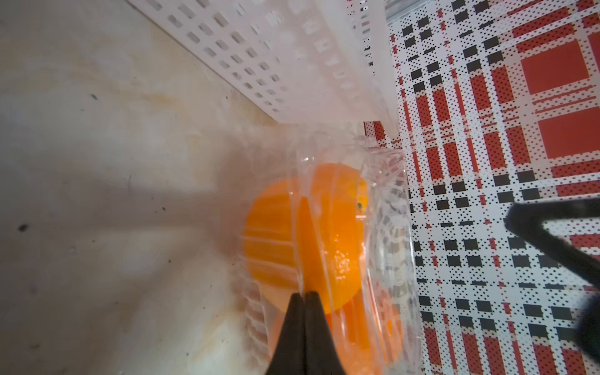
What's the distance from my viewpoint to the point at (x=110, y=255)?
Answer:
9.3 cm
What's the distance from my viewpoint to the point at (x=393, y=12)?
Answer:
51.5 cm
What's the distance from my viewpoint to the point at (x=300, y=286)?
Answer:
10.6 cm
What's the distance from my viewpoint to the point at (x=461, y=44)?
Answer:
45.0 cm
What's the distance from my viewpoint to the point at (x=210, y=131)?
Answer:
14.5 cm
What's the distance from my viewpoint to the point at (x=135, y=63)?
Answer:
11.3 cm
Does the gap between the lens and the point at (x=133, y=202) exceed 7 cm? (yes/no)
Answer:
yes
